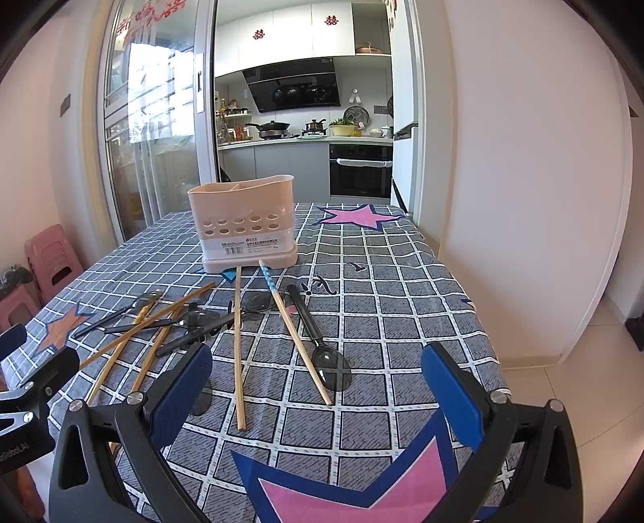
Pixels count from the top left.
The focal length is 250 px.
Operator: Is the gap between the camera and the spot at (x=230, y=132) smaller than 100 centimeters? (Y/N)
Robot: N.
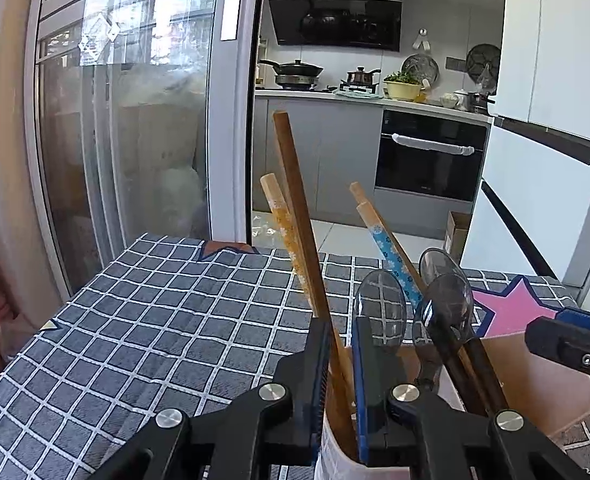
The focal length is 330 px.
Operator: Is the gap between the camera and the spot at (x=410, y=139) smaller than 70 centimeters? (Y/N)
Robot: N.
